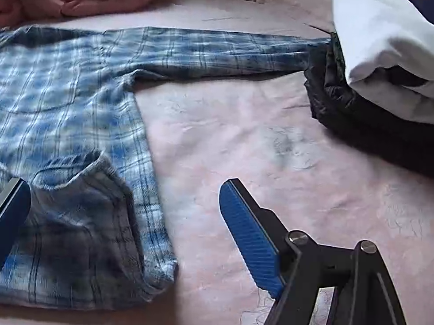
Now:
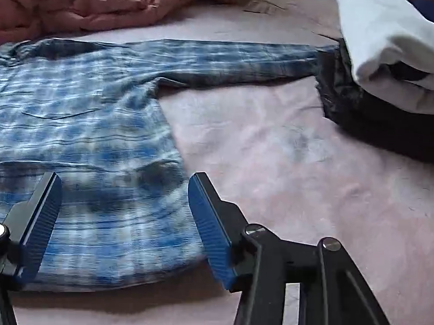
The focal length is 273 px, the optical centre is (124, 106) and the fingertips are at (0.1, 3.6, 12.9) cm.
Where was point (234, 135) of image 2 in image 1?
[214, 136]
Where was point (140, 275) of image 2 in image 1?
[97, 299]
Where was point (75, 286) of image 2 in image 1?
[34, 302]
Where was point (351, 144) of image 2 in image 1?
[341, 149]
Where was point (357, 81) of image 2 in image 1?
[350, 83]
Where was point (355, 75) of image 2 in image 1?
[348, 77]
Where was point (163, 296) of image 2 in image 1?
[120, 321]
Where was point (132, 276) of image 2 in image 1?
[90, 298]
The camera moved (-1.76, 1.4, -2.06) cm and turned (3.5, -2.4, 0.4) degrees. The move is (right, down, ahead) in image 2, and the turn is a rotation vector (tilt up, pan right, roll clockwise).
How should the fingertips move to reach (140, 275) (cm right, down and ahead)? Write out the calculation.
Same point in image 1: (97, 299)
Lens distortion: too large to triangulate
Depth ≈ 14.7 cm
Right of the camera ≈ 1.0 cm
Down from the camera ≈ 10.6 cm
From the fingertips = (right, down, depth) - fingertips = (1.0, 10.6, 14.7) - (0.1, 3.6, 12.9) = (0.9, 7.0, 1.8) cm
Is that point where the fingertips would close? no
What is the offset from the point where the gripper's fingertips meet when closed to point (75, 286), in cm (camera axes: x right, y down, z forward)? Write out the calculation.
Same point in image 1: (34, 302)
Lens distortion: too large to triangulate
Depth ≈ 15.0 cm
Right of the camera ≈ -3.2 cm
Down from the camera ≈ 11.9 cm
From the fingertips = (right, down, depth) - fingertips = (-3.2, 11.9, 15.0) - (0.1, 3.6, 12.9) = (-3.3, 8.3, 2.1) cm
Is that point where the fingertips would close? no
